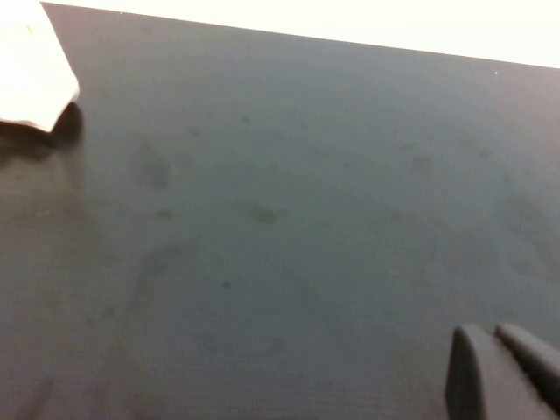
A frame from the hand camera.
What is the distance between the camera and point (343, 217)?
37.5 cm.

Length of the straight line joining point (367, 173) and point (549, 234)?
14.1 cm.

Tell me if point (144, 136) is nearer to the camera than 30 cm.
No.

